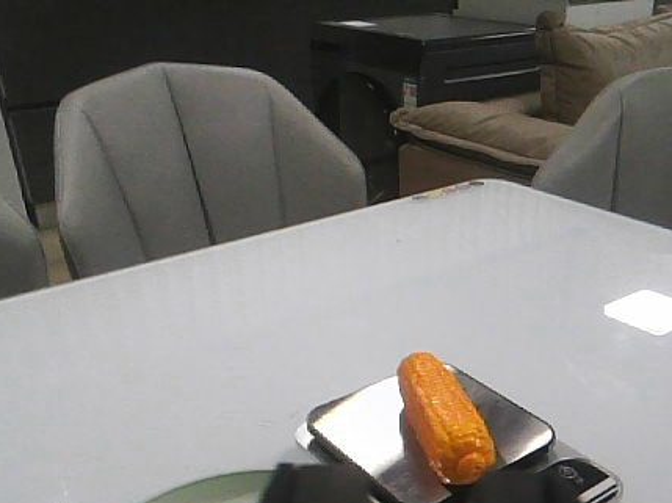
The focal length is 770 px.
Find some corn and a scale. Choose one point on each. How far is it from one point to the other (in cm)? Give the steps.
Corn: pixel (450, 430), depth ≈ 47.4 cm
Scale: pixel (361, 430), depth ≈ 54.2 cm
Difference in the image plane ≈ 6.1 cm
Depth difference = 54.2 - 47.4 = 6.8 cm
Straight-line distance = sqrt(difference in the image plane^2 + depth difference^2) = sqrt(6.1^2 + 6.8^2) = 9.1 cm
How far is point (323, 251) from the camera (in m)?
0.94
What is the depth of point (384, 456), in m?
0.52
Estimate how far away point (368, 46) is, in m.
2.24
